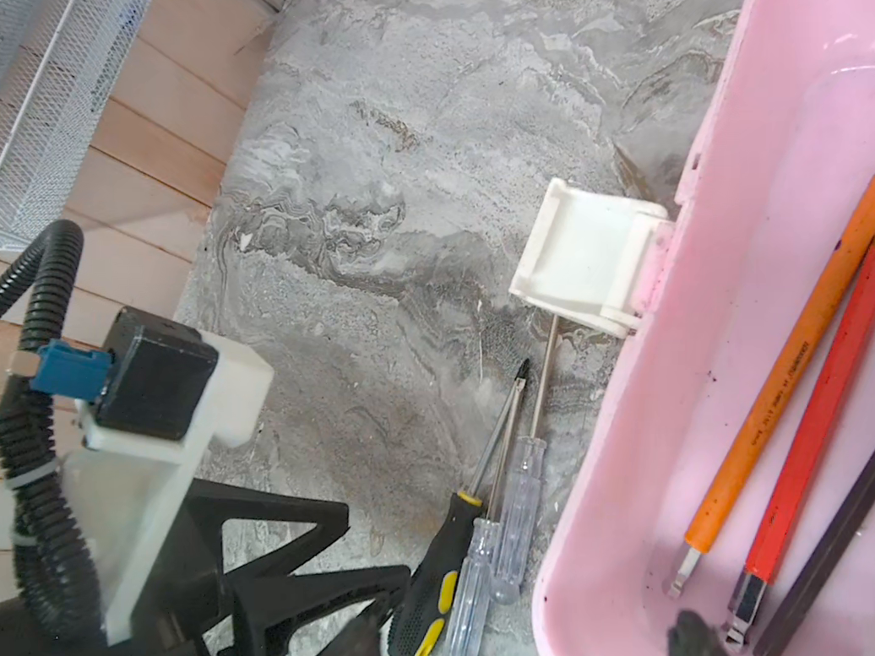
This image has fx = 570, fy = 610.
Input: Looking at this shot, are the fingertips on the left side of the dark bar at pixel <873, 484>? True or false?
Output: True.
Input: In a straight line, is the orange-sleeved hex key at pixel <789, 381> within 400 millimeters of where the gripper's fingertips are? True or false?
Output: True.
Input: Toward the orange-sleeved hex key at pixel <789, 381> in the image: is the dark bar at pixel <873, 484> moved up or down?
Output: Up.
